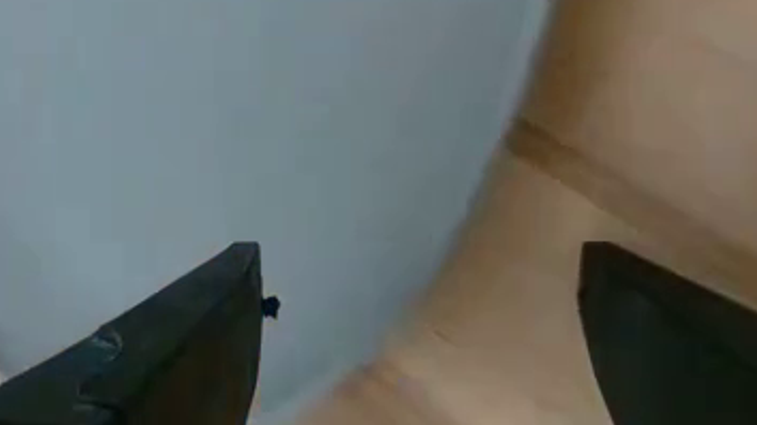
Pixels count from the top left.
[request] I want to point straight at the plate located at (193, 41). In my camera view, up or down?
[reply] Up in the wrist-cam view.
[request] L/R offset to the plate located at (193, 41) from the tips?
[reply] 50mm left to line up with the plate located at (193, 41).
[request] If I'm looking through this camera, how far away is the plate located at (193, 41)?
[reply] 157mm or so.
